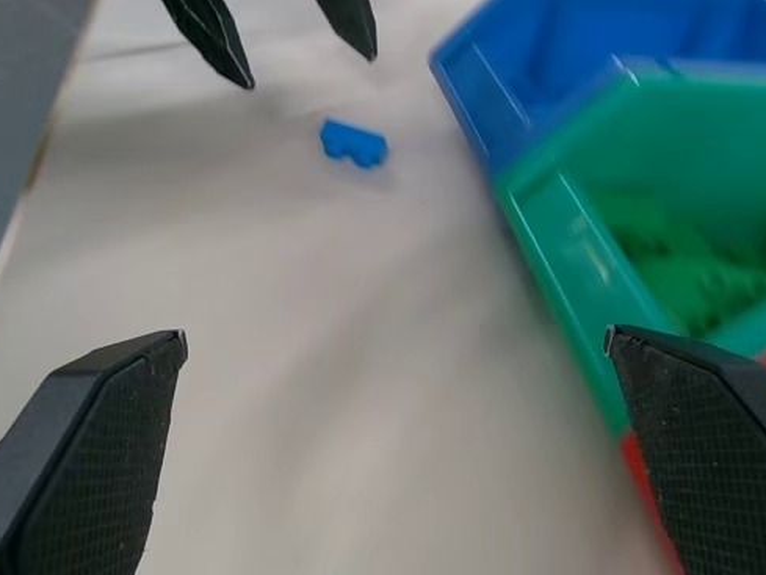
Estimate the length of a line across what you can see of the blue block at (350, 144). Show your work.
Actual size ~ 3.3 cm
Endpoints: (320, 134), (387, 156)
Size in the image = sqrt((387 - 320)**2 + (156 - 134)**2) = 71 px
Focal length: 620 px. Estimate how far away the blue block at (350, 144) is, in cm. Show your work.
Depth = focal length * actual size / size in the image = 620 * 3.3 / 71 = 28.8 cm
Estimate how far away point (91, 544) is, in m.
0.067
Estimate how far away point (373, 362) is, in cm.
21.3
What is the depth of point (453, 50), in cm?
31.6
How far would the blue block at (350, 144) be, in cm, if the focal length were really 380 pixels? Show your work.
Depth = focal length * actual size / size in the image = 380 * 3.3 / 71 = 17.7 cm
